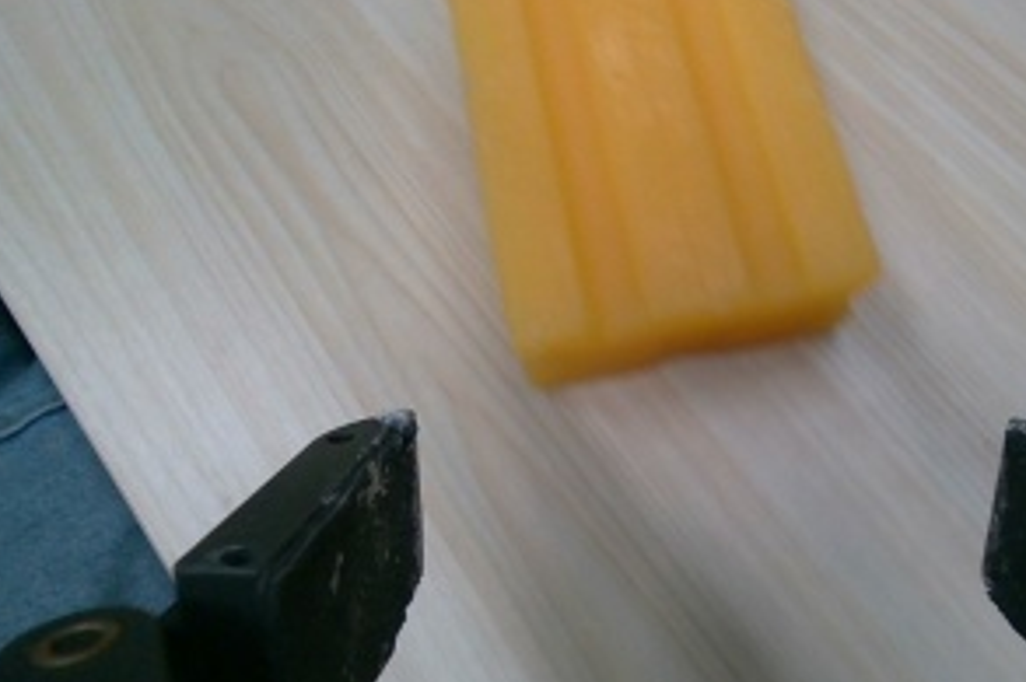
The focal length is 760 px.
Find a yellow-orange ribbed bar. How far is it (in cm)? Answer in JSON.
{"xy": [684, 243], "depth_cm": 14.9}
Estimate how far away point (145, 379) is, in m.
0.17
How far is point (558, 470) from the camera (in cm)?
16.4
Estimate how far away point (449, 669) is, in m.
0.15
